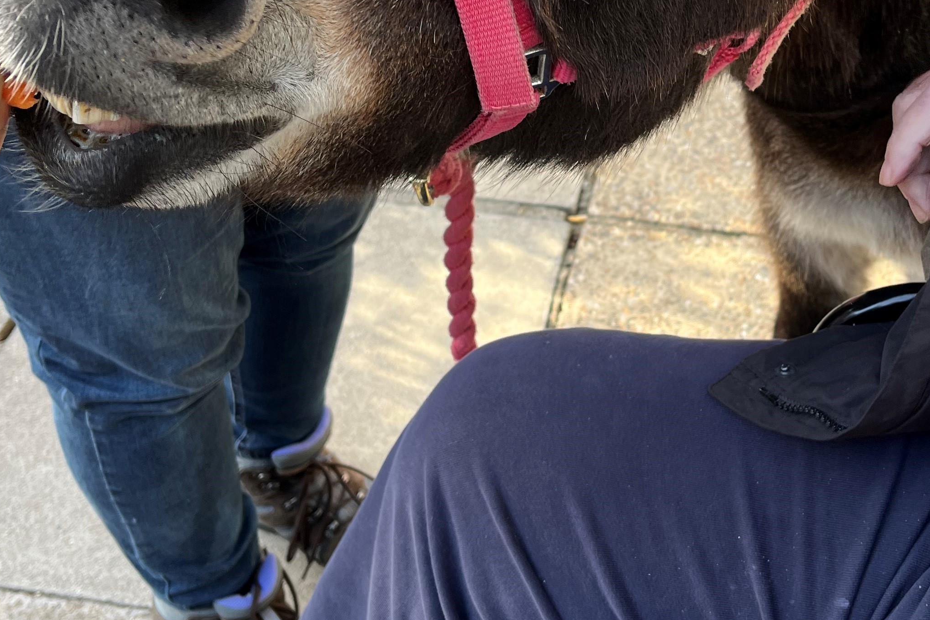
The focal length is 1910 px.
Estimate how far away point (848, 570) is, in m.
1.02
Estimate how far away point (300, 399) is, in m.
1.53
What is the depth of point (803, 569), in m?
1.02
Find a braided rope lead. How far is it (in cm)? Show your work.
Position in the image: (457, 248)
Endpoints: (453, 154), (463, 356)
Size in the image = √((463 - 453)² + (356 - 154)²) = 202 px
Actual size ≈ 13.4 cm
Depth = focal length · actual size / size in the image = 1910 · 13.4 / 202 = 126.7 cm
